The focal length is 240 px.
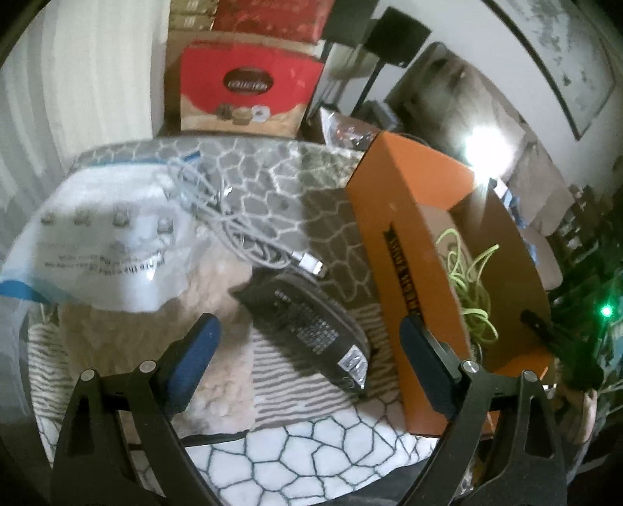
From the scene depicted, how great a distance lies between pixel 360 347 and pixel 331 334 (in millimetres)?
23

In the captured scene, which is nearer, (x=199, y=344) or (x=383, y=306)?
(x=199, y=344)

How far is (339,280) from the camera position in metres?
0.228

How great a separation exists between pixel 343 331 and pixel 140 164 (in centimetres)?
23.9

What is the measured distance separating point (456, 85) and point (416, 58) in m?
0.249

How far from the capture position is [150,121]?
368 mm

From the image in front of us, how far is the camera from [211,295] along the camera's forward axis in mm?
152

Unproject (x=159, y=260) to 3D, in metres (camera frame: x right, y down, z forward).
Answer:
(-0.089, 0.006, 0.124)

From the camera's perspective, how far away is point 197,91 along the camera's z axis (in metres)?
0.426

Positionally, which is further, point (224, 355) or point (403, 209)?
point (403, 209)

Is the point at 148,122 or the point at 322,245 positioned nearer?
the point at 322,245

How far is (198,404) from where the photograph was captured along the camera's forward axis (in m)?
0.117

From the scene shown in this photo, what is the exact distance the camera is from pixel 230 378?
5.24 inches

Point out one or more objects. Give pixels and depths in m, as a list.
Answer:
- blurred dark pouch [311,327]: 0.148 m

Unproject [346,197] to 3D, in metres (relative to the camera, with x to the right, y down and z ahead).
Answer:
(0.046, -0.066, 0.290)

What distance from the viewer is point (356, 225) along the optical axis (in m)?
0.272

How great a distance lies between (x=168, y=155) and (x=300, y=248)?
0.196 m

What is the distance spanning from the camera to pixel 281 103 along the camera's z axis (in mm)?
519
